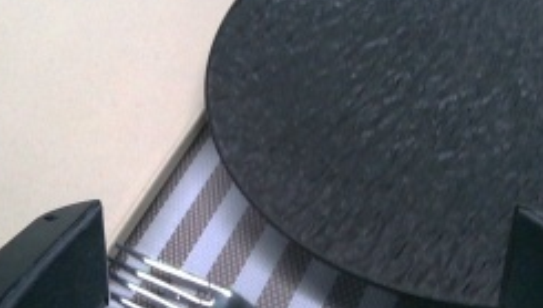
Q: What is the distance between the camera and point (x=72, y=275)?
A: About 0.078 m from the camera.
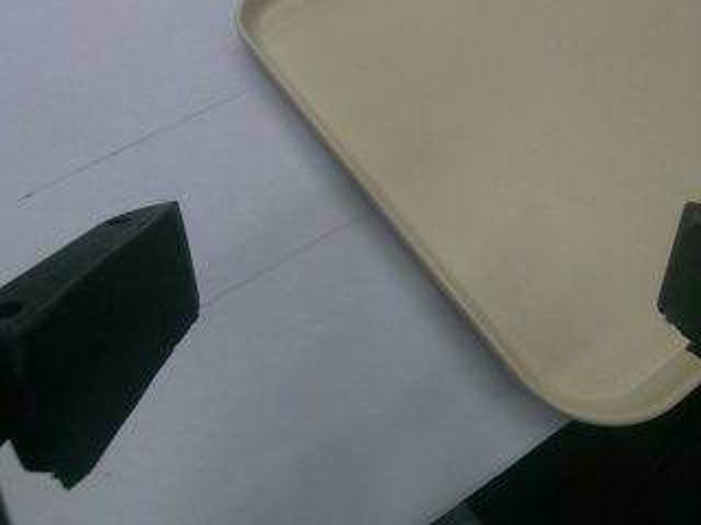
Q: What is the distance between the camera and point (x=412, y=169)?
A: About 0.198 m from the camera.
